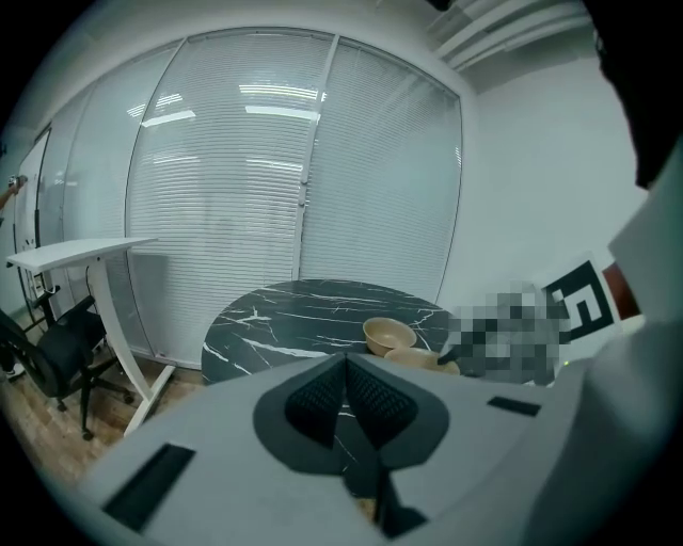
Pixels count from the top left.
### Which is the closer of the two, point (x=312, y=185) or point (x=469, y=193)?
point (x=312, y=185)

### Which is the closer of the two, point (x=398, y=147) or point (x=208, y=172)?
point (x=208, y=172)

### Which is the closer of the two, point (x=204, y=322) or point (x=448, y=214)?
point (x=204, y=322)

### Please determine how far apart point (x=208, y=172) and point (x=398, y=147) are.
around 41.7 inches

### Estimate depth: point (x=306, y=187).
around 29.2 inches

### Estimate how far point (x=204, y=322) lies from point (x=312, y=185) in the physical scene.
around 39.5 inches

